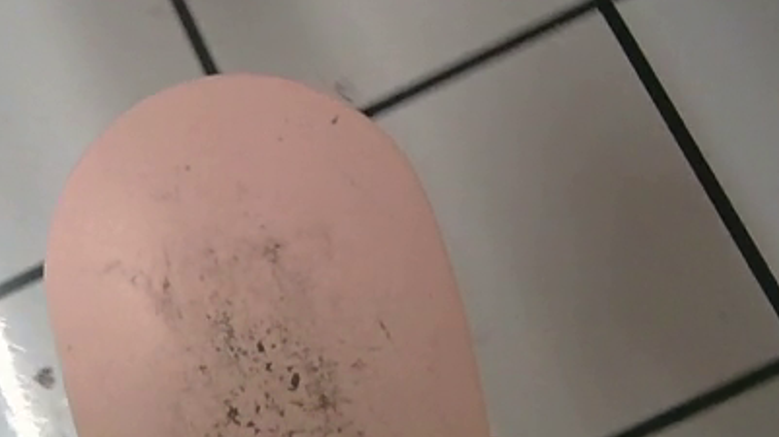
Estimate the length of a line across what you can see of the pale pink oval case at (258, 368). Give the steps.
Real span ~ 3.9 cm
Edges: (75, 415), (465, 317)
Span in pixels = sqrt((465 - 75)**2 + (415 - 317)**2) = 402 px
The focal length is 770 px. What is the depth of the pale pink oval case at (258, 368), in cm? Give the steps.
Depth = focal length * real span / span in pixels = 770 * 3.9 / 402 = 7.5 cm
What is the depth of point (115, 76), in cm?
21.1
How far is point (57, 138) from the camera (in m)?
0.210
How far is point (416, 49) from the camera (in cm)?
20.2
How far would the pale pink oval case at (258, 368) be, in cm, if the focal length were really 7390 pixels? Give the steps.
Depth = focal length * real span / span in pixels = 7390 * 3.9 / 402 = 71.7 cm
